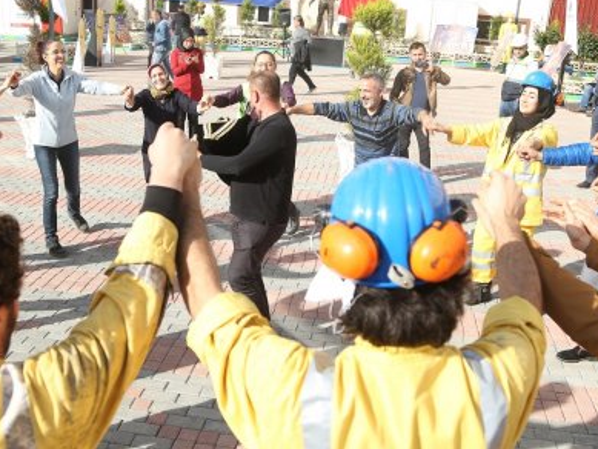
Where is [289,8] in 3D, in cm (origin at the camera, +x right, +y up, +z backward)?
(-46, 1037, -3301)

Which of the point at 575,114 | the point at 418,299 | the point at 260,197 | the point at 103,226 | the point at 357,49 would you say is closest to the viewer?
the point at 418,299

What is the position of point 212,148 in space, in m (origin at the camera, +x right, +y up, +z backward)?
(-0.59, 0.52, -4.66)

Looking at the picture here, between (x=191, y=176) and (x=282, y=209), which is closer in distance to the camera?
(x=191, y=176)

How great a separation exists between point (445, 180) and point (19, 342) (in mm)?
7172

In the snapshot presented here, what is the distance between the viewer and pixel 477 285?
6194 millimetres

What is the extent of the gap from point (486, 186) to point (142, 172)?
8.63 meters

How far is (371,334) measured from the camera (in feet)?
5.08

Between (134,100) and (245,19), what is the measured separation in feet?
83.8

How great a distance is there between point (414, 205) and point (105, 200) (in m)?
7.64

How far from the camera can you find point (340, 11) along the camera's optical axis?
32.3m

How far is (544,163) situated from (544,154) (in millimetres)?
276

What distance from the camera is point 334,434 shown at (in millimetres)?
1448

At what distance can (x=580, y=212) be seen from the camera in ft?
8.43

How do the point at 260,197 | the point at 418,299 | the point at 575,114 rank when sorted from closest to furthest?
the point at 418,299 → the point at 260,197 → the point at 575,114

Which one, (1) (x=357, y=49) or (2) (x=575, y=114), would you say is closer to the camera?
(1) (x=357, y=49)

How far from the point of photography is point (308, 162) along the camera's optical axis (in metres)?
11.1

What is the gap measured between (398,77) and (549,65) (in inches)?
257

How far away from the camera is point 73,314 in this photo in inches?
222

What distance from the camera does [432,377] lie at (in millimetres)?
1499

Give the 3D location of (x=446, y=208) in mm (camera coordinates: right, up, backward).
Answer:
(345, 37, -1613)

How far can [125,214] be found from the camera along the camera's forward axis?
26.9ft

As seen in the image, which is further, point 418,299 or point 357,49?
point 357,49
